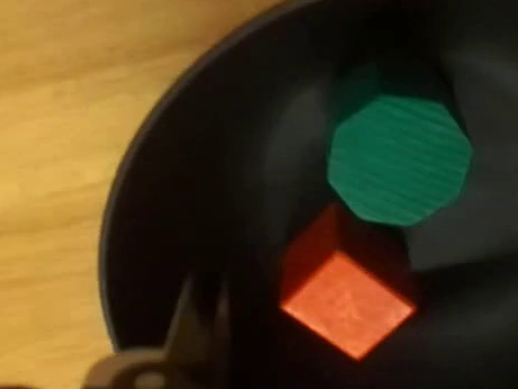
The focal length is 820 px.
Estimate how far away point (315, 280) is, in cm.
24.4
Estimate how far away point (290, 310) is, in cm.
25.0
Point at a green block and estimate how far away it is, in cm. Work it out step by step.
Location: (399, 156)
Edges: (391, 224), (411, 61)
Apparent span = √((411 − 391)² + (224 − 61)²) = 164 px
True span ≈ 4.5 cm
Distance from the camera = focal length × true span ÷ apparent span = 820 × 4.5 ÷ 164 = 22.5 cm
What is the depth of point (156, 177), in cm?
21.9
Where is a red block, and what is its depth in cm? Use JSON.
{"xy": [344, 263], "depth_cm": 24.1}
